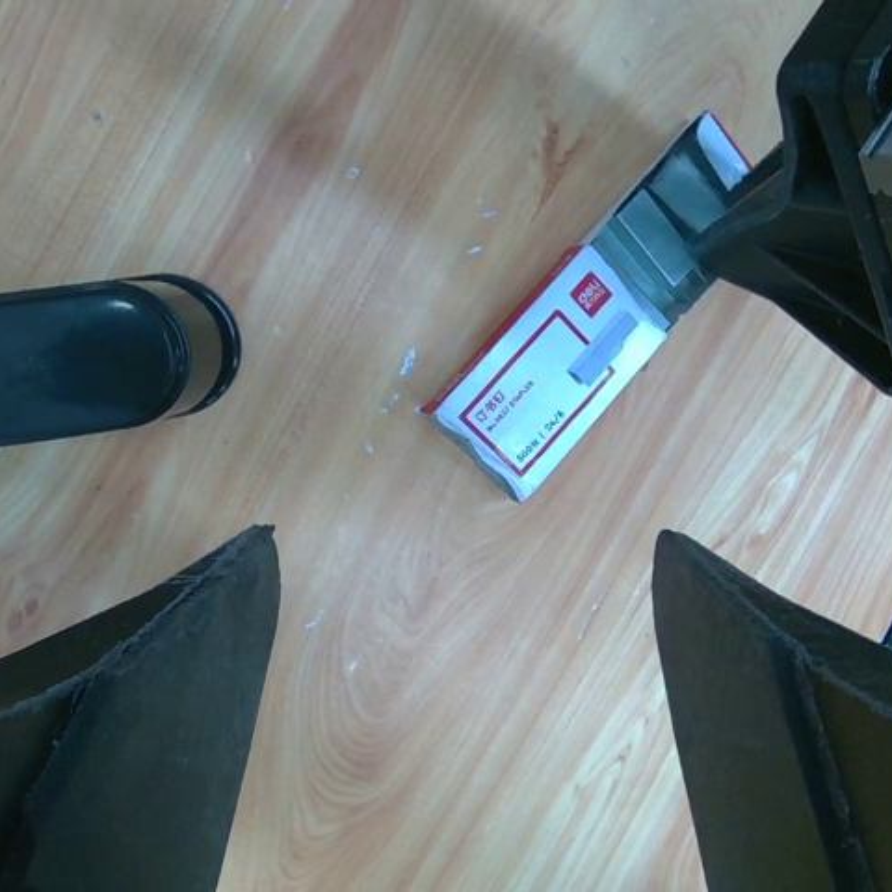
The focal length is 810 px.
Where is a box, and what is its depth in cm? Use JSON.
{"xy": [580, 335], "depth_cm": 23.3}
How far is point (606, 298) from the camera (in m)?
0.235
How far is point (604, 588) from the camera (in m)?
0.262
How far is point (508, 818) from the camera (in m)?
0.262
